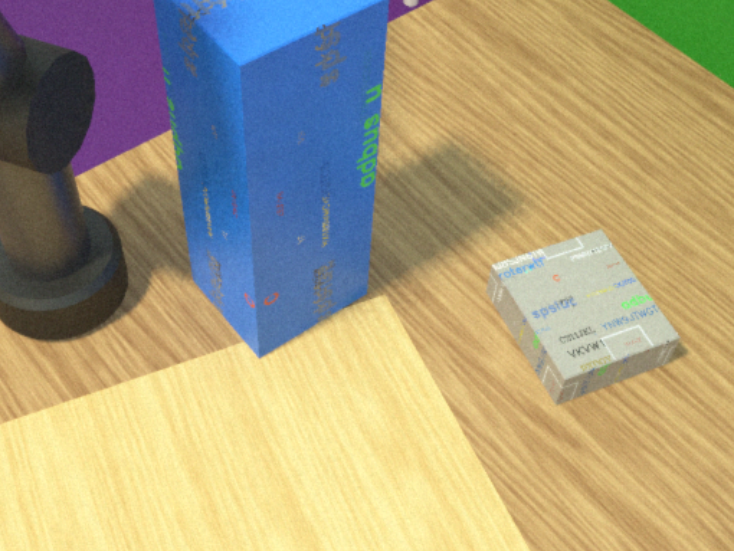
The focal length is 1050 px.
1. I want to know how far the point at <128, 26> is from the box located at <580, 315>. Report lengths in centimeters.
154.7
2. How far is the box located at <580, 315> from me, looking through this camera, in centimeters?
55.5
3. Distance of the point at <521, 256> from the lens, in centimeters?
57.8
